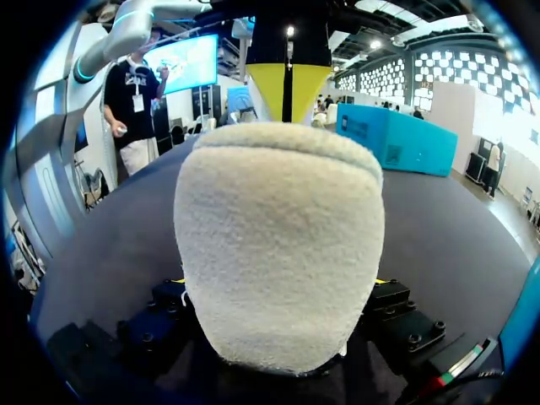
Pick the farther one: pixel (391, 250) or pixel (254, 330).
[a] pixel (254, 330) [b] pixel (391, 250)
Answer: b
Pick the farther one: pixel (238, 116) or pixel (173, 257).
[a] pixel (238, 116) [b] pixel (173, 257)
Answer: a
Pick the farther one: pixel (164, 234) or pixel (277, 197).
[a] pixel (277, 197) [b] pixel (164, 234)
Answer: b
camera to pixel (315, 71) distance pls
[a] 3 cm [b] 2 cm [c] 5 cm [d] 7 cm
Answer: d
distance pixel (164, 234) and pixel (315, 71)
[a] 31 cm [b] 22 cm
Answer: b
